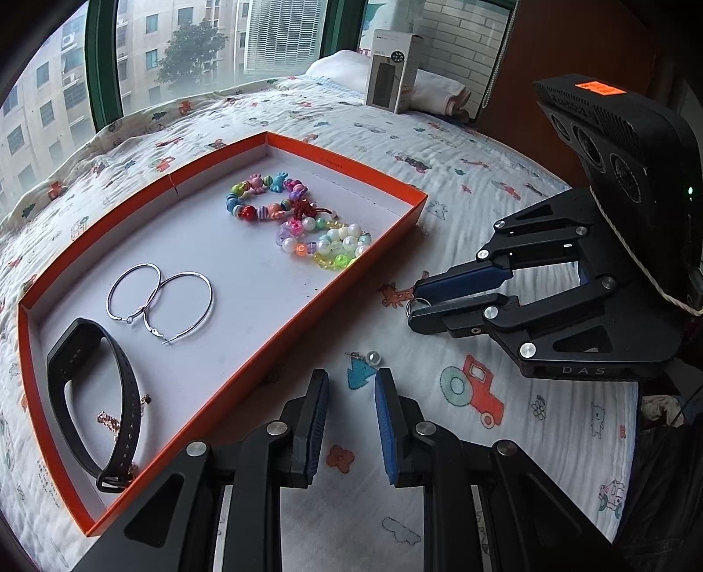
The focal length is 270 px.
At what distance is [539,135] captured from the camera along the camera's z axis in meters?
0.381

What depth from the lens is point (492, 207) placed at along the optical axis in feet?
0.855

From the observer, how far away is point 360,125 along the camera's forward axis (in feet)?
1.176

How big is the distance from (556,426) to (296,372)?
0.168 m

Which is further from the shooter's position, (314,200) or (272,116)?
(272,116)

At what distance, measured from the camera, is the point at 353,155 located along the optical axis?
284mm

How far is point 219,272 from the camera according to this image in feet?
0.530

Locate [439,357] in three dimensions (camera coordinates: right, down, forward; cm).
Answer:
(5.0, 3.0, 14.9)

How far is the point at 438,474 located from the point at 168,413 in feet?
0.420

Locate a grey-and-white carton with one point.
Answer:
(393,73)

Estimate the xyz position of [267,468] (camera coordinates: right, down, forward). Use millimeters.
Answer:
(-23, 45, 62)

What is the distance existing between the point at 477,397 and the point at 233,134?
408 mm

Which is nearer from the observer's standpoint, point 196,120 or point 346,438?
point 346,438

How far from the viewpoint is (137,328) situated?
0.424 feet

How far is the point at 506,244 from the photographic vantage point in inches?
5.33

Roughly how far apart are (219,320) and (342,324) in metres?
0.072

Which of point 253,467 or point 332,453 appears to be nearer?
point 253,467

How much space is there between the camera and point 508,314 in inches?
4.34
